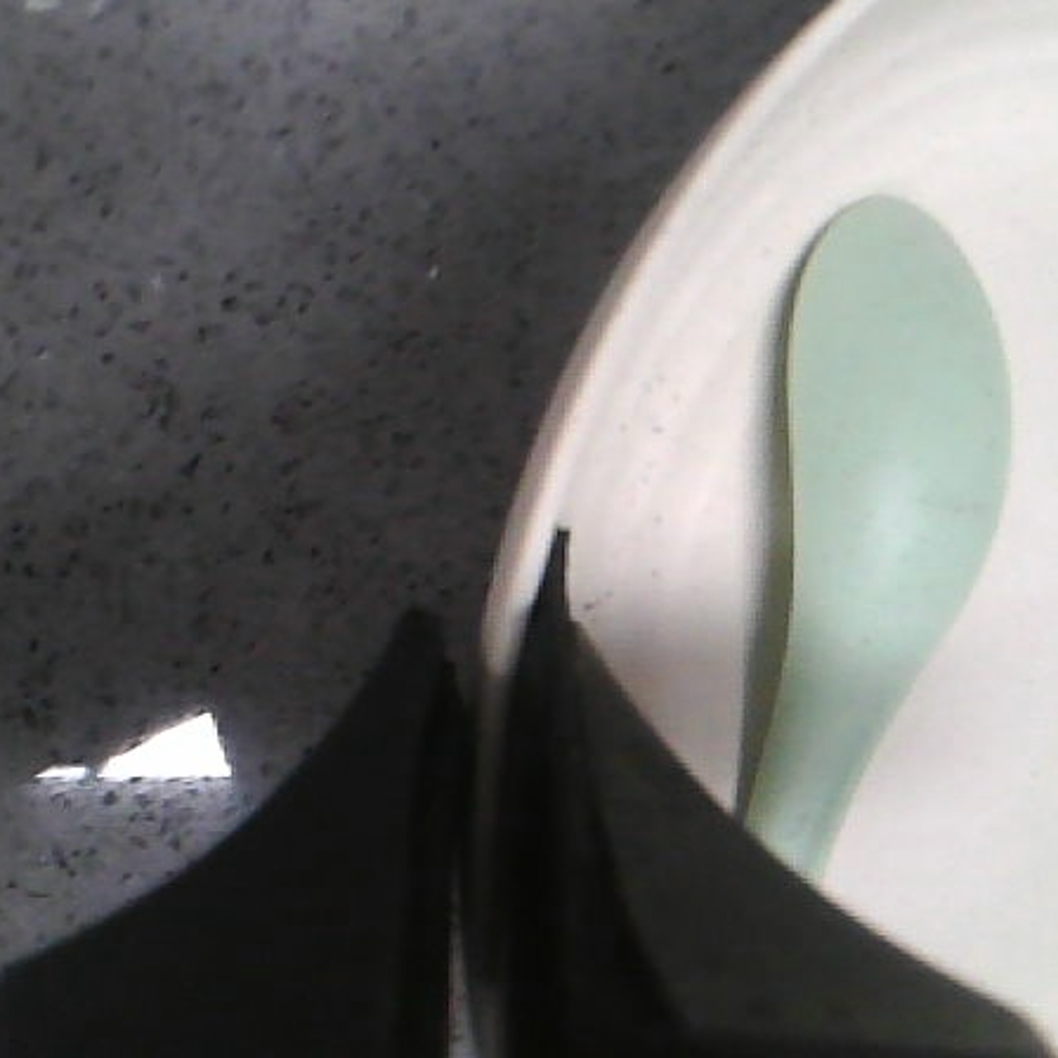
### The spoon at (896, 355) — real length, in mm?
85 millimetres, roughly.

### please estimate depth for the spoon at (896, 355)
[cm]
It's 17.2 centimetres away.

